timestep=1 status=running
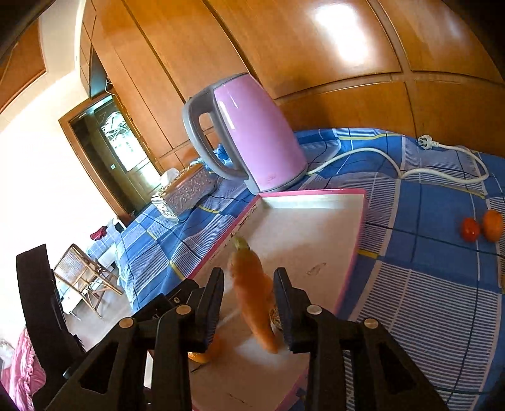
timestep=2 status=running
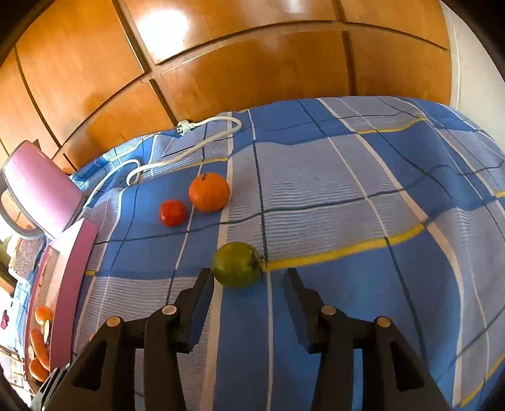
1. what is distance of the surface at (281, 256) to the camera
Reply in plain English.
Roughly 5.4 inches from the viewpoint.
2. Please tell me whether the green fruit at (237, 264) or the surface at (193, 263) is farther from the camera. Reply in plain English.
Probably the surface at (193, 263).
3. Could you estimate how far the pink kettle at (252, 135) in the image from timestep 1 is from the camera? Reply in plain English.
The pink kettle at (252, 135) in the image from timestep 1 sits about 12.6 inches away.
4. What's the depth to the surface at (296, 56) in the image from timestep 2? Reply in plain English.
It's roughly 10.2 inches from the lens.
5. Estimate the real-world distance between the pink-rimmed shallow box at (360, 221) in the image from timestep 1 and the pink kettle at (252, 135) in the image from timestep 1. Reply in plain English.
They're about 9.1 inches apart.
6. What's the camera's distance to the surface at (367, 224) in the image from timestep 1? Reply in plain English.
Roughly 8.4 inches from the viewpoint.
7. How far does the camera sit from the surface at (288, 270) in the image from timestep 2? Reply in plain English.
It's roughly 4.3 inches from the lens.
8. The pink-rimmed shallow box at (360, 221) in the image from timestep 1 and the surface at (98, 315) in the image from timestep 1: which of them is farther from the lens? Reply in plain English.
I'd go with the surface at (98, 315) in the image from timestep 1.
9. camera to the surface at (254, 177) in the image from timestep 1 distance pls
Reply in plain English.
I'd say 14.5 inches.
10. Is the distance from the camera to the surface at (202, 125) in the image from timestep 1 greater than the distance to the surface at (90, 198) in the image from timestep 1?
nope
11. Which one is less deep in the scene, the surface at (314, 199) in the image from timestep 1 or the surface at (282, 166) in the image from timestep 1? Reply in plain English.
Going with the surface at (314, 199) in the image from timestep 1.
